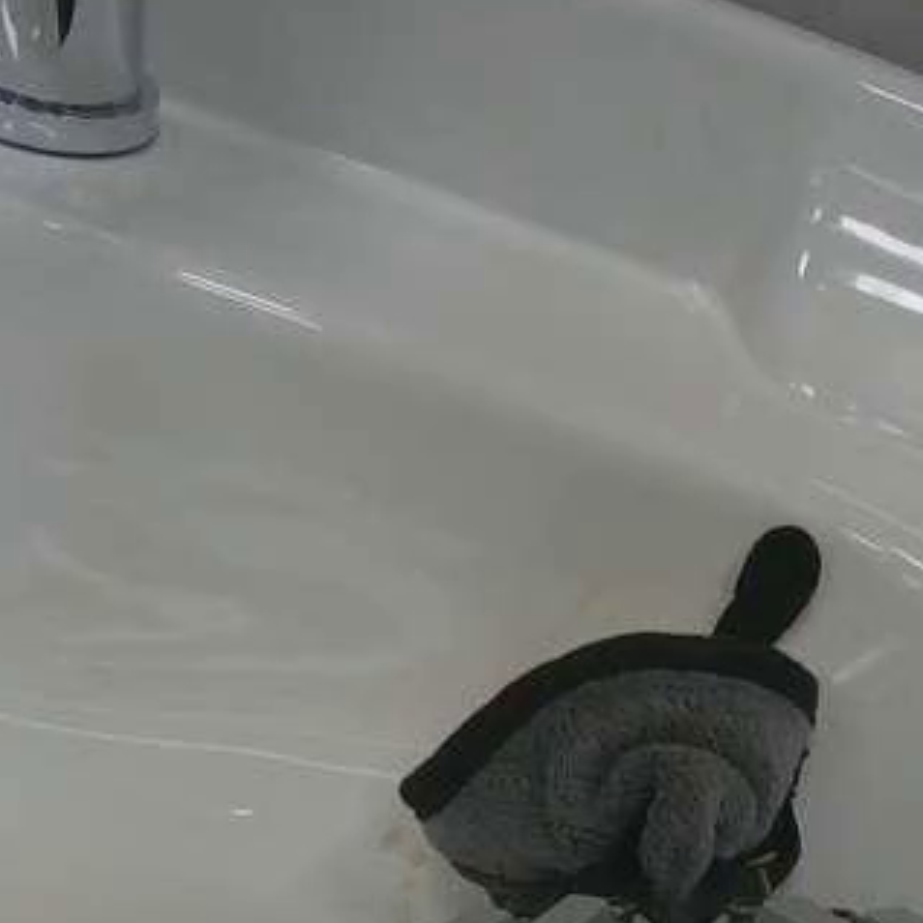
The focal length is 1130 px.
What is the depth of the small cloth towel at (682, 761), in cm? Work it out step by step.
True size: about 7.3 cm
Endpoints: (477, 881), (816, 684)
Size in pixels = sqrt((816 - 477)^2 + (881 - 684)^2) = 392 px
Distance = focal length * true size / size in pixels = 1130 * 7.3 / 392 = 21.0 cm
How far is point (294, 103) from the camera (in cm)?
30.6
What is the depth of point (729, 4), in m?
0.31
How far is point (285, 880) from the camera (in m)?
0.26
